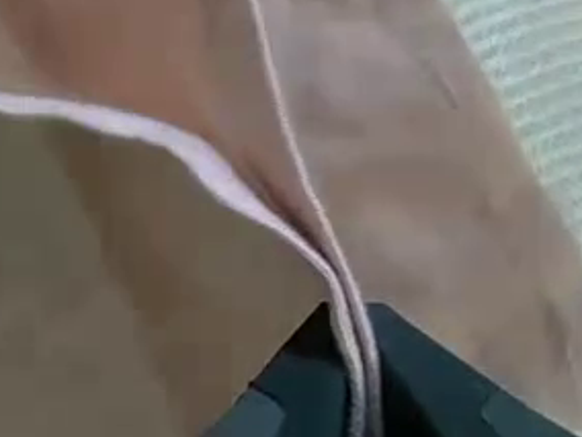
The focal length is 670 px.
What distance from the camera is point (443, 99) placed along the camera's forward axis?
17.6 cm

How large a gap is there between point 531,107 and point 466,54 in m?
0.022

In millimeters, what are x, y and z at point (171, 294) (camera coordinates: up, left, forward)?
(-20, 32, 177)

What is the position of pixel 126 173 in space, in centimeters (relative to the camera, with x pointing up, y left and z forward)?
(1.2, 4.4, 17.9)

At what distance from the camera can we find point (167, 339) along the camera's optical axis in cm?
17.8

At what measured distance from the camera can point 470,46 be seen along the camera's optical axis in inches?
6.91

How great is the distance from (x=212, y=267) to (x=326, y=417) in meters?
0.108

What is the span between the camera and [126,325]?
0.181m

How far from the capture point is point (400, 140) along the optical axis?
17.4 cm

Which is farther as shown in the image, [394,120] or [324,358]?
[394,120]

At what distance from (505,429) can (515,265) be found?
11.3 cm

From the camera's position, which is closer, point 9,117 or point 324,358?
point 324,358

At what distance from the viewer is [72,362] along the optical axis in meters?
0.183

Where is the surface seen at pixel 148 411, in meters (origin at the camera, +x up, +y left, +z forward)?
(-0.052, 0.038, 0.179)

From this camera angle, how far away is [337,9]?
0.177 m

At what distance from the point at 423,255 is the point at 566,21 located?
7.2cm

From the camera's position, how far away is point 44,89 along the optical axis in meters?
0.181

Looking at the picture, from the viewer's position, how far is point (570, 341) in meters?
0.170

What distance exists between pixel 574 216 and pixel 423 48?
59 millimetres

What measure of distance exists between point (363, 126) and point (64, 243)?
0.088 m

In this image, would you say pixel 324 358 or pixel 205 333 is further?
pixel 205 333
